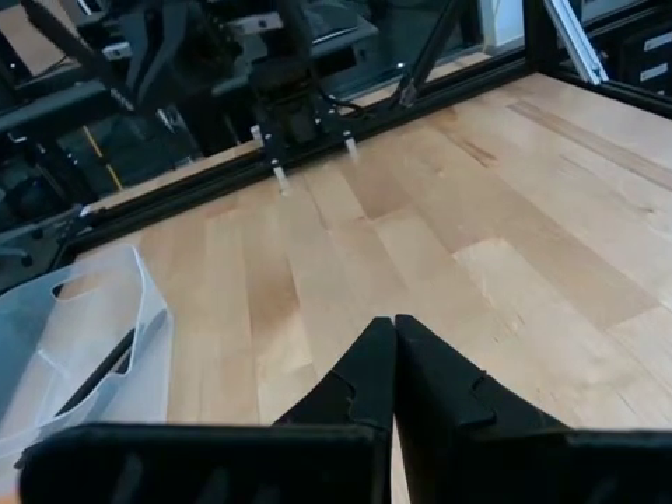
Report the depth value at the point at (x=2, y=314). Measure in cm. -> About 40.5 centimeters
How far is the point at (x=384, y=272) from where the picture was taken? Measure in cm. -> About 39.4 centimeters
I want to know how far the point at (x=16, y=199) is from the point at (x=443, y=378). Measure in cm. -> About 336.4 centimeters
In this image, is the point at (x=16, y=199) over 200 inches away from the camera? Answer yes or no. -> No
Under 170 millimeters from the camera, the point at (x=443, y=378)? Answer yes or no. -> Yes
